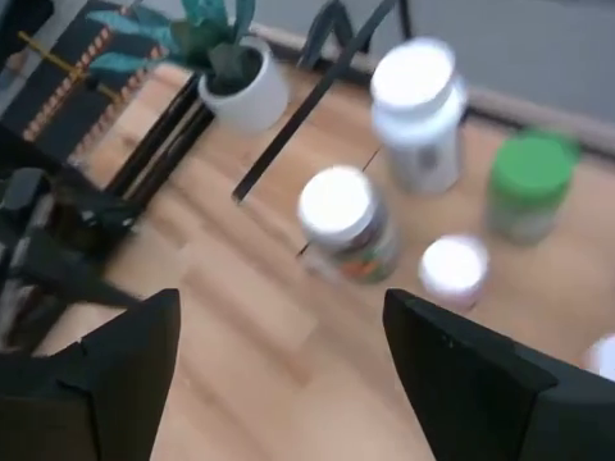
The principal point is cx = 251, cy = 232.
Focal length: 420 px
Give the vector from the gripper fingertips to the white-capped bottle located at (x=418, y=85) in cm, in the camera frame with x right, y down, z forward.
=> [10.4, -11.9, 17.0]
